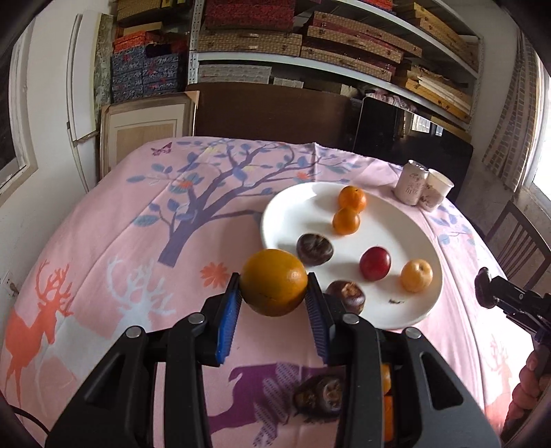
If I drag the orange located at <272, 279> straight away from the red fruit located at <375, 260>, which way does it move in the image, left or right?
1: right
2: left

2

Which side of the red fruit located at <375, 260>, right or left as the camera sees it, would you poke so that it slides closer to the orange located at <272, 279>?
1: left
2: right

2

